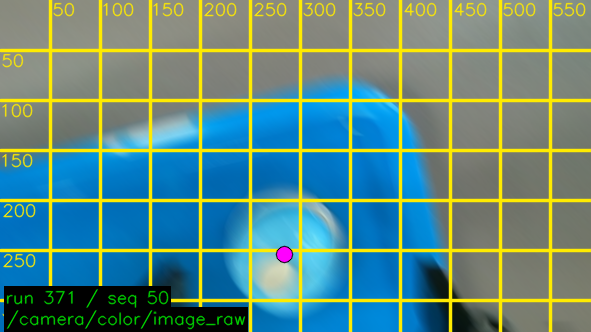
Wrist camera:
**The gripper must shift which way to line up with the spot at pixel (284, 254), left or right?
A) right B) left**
B) left

